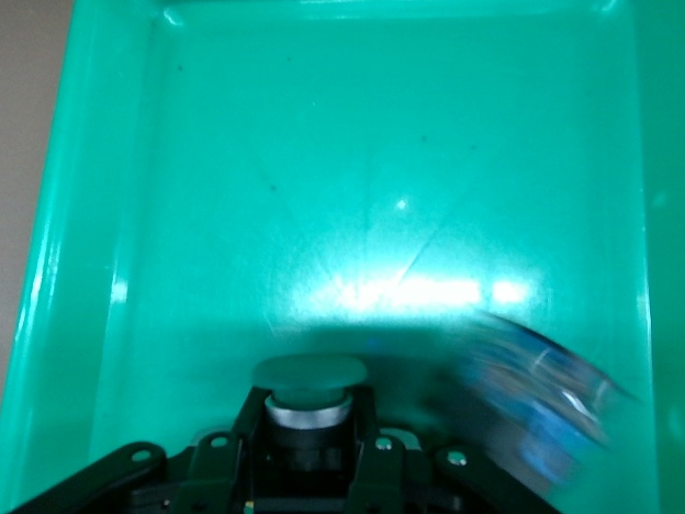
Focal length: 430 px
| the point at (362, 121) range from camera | 7.1 inches |
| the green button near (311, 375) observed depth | 5.6 inches |
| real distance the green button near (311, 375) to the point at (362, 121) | 4.2 inches |
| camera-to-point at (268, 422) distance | 5.2 inches |
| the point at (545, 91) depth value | 6.9 inches |
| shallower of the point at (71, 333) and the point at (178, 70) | The point at (71, 333) |
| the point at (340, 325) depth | 6.6 inches |
